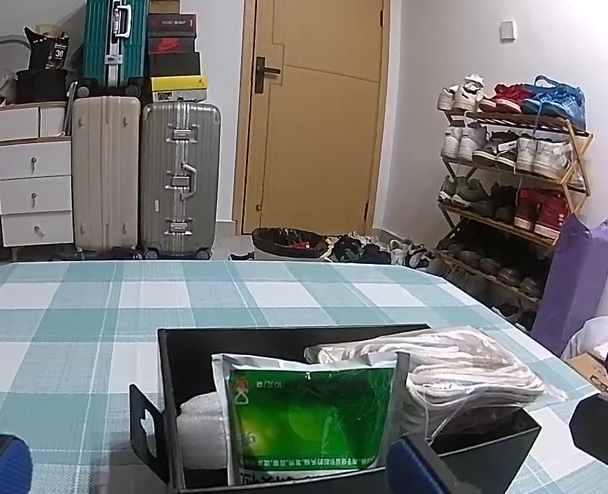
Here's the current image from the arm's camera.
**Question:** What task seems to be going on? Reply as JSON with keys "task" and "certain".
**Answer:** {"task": "packing items into or unpacking them from an open black container", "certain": false}

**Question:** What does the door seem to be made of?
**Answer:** Light brown wood

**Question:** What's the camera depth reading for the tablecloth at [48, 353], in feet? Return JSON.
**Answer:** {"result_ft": 1.0}

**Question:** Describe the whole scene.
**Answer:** A checkered cloth covers a table in the foreground, with an open black container holding a green packet and a plastic-wrapped bundle of white cord-like material. Behind it are upright suitcases, a white chest of drawers, stacked boxes and a closed door. On the right, a rack is filled with shoes, and more shoes lie on the floor nearby.

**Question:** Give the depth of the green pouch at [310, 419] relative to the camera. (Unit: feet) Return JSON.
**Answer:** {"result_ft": 0.5}

